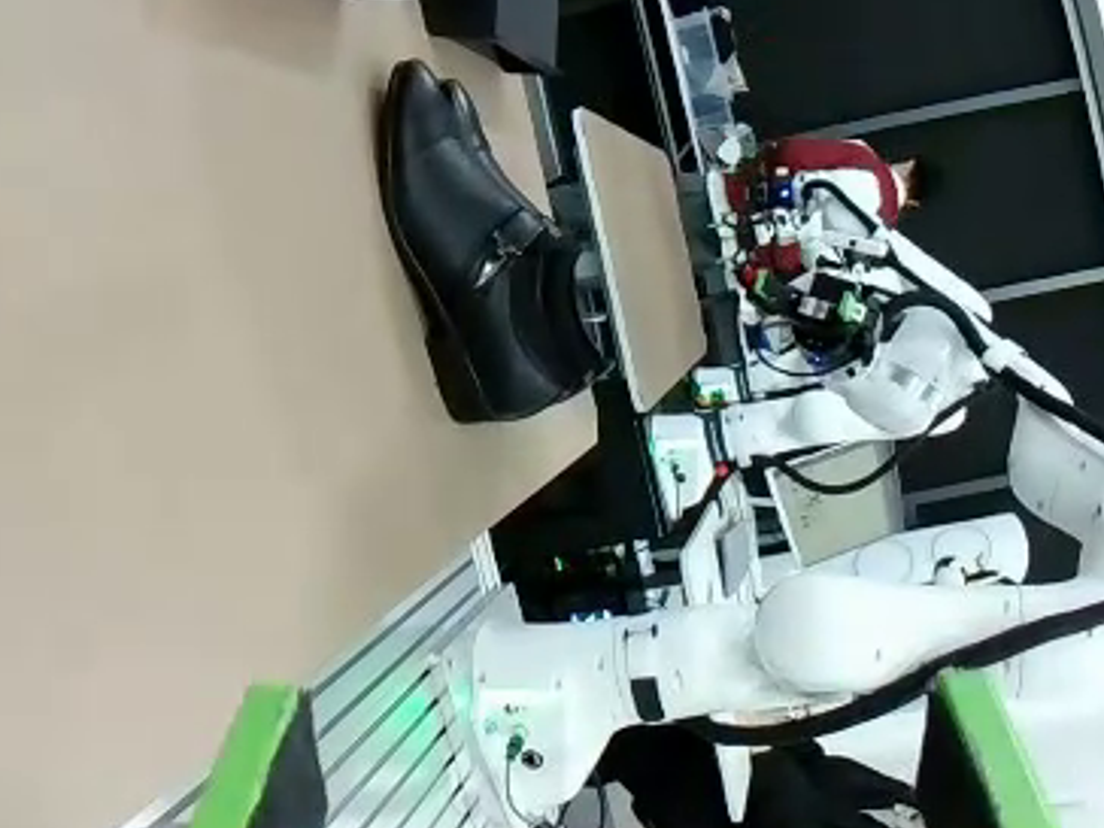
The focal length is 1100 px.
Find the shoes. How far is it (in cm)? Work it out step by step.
Location: (474, 247)
Edges: (429, 66), (539, 409)
Size in the image = sqrt((539 - 429)^2 + (409 - 66)^2) = 360 px
Real size ≈ 26.5 cm
Distance = focal length * real size / size in the image = 1100 * 26.5 / 360 = 81.0 cm
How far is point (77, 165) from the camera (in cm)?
41.6
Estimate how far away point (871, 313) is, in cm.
120.4
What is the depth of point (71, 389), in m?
0.391
